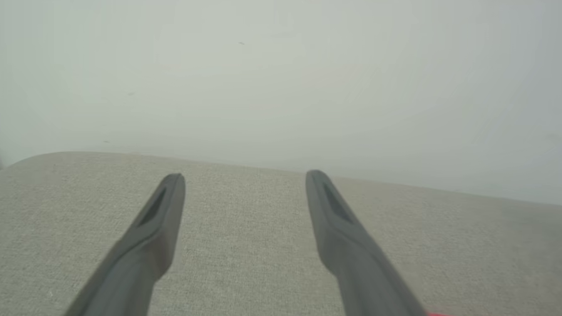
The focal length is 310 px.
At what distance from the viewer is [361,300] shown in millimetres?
66

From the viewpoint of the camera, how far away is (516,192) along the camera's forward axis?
2.337 feet

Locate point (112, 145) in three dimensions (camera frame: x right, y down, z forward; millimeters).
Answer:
(-364, -27, 638)

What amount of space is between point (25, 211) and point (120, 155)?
170 mm

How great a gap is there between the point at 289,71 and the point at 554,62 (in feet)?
1.62

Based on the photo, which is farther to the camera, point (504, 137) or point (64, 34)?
point (504, 137)

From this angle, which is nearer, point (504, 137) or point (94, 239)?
point (94, 239)

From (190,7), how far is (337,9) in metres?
0.25

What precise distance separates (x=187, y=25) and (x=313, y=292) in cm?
48.4

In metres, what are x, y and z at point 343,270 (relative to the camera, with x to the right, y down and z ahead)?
(0.015, 0.027, 0.075)

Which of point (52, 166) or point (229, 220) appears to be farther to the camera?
point (52, 166)

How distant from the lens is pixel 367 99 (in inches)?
23.80

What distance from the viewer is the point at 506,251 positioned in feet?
1.19

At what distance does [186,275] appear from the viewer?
0.26 metres

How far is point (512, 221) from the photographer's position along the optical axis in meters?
0.43

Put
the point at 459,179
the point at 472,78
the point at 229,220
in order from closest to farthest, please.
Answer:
the point at 229,220 → the point at 472,78 → the point at 459,179

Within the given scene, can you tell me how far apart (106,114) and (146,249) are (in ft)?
2.08

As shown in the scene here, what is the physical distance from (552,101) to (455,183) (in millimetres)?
238

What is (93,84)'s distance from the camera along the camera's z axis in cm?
57.7

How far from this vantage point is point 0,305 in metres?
0.21

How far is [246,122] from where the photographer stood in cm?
61.9

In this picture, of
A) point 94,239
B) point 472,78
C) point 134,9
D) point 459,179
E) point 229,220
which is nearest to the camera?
point 94,239

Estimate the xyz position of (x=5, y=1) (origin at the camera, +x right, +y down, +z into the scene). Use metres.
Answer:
(-0.493, -0.282, 0.502)
